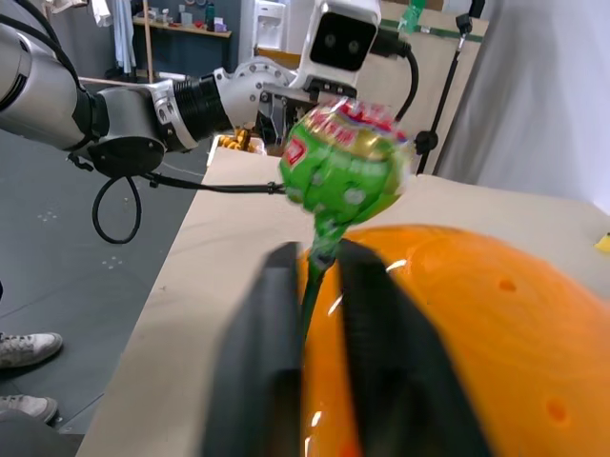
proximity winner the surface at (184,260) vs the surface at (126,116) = surface at (126,116)
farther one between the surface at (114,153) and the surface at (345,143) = surface at (114,153)
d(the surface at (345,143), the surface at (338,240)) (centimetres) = 2.3
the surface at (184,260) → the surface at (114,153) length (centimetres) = 13.1
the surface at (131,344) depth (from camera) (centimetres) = 30.2
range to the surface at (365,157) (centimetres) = 8.4
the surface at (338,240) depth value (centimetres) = 9.2
